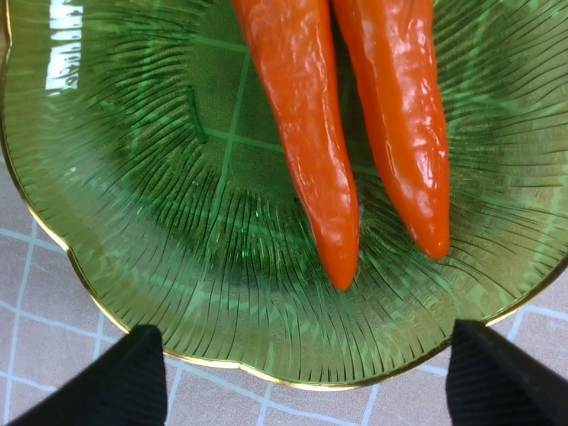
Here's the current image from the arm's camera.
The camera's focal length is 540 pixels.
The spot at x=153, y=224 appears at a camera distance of 25.6 cm.
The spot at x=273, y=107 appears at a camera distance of 21.1 cm.
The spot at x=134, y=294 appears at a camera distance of 23.8 cm.
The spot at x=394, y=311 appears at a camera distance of 22.3 cm.
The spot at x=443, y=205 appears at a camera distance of 20.9 cm.
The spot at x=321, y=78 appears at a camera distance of 20.3 cm.
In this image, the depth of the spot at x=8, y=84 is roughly 22.7 cm.
